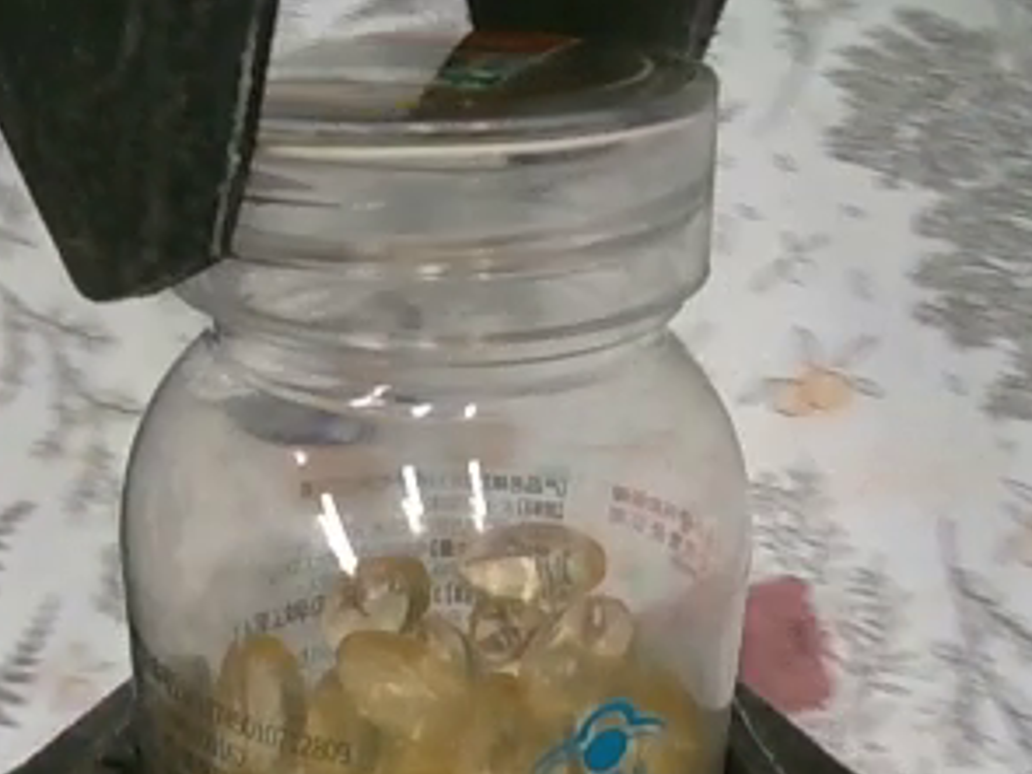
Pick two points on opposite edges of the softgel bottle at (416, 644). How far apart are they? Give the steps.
Actual size ~ 4.7 cm
Edges: (134, 644), (736, 644)
Apparent size = 736 - 134 = 602 px
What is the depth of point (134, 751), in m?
0.116
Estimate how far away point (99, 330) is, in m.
0.376
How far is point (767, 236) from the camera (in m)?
0.331
